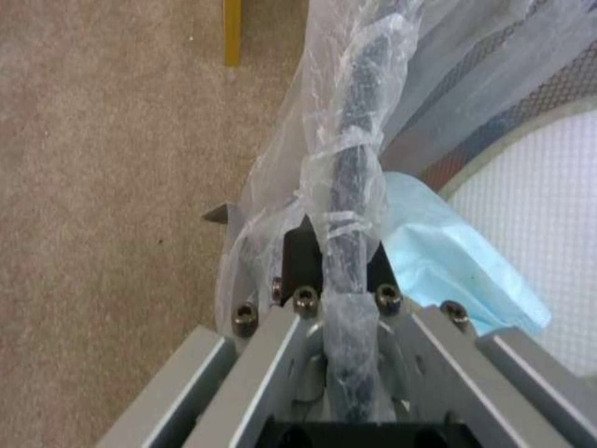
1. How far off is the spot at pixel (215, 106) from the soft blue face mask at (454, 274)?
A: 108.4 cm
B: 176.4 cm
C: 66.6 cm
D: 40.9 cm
D: 40.9 cm
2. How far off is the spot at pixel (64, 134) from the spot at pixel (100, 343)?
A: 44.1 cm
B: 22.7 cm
B: 22.7 cm
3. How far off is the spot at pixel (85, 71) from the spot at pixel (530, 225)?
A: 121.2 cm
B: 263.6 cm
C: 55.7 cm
C: 55.7 cm
